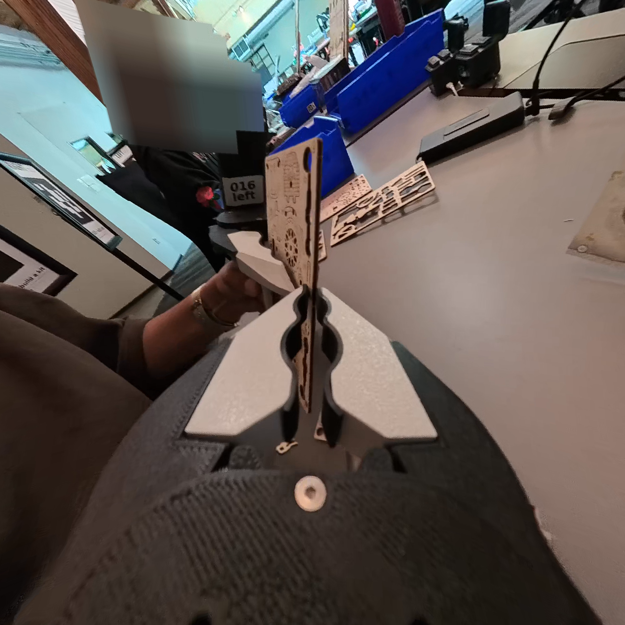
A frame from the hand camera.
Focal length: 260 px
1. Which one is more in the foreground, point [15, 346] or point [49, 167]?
point [15, 346]
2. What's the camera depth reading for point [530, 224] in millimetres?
246
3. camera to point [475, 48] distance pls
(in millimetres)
449
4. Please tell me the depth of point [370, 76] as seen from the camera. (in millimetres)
645
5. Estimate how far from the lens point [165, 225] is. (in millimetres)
4320
